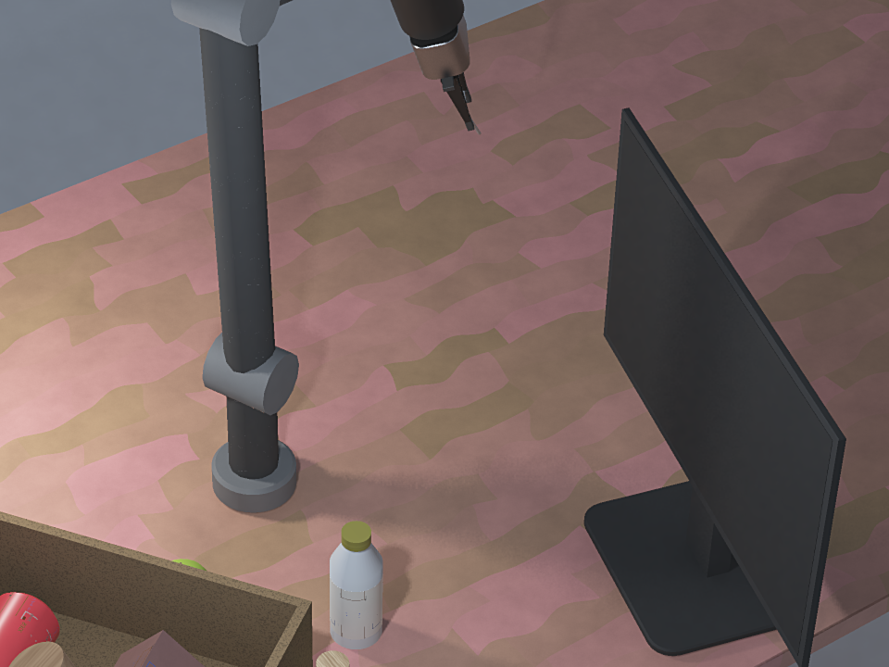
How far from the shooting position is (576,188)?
3.408 m

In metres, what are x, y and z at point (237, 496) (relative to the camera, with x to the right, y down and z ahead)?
(-0.219, 0.172, 2.978)

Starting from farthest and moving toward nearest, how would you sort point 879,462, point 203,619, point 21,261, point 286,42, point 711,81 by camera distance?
point 286,42
point 711,81
point 21,261
point 879,462
point 203,619

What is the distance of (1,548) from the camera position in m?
2.845

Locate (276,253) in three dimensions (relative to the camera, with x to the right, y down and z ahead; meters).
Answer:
(-0.197, -0.094, 3.307)

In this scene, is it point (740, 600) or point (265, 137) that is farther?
point (265, 137)

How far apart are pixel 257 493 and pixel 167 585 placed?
0.706ft

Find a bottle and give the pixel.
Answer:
(356, 588)

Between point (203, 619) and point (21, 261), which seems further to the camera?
point (21, 261)

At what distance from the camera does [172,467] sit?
3.043 m

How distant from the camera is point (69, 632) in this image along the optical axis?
2.863 m

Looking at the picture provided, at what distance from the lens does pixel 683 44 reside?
11.900 feet

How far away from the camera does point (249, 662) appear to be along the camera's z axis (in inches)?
111.15

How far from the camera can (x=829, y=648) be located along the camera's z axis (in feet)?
13.151

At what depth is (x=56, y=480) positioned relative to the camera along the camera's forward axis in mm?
3025

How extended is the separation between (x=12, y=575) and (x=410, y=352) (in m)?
0.560

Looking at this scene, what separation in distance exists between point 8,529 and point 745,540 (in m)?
0.733

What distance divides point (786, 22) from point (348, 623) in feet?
3.983
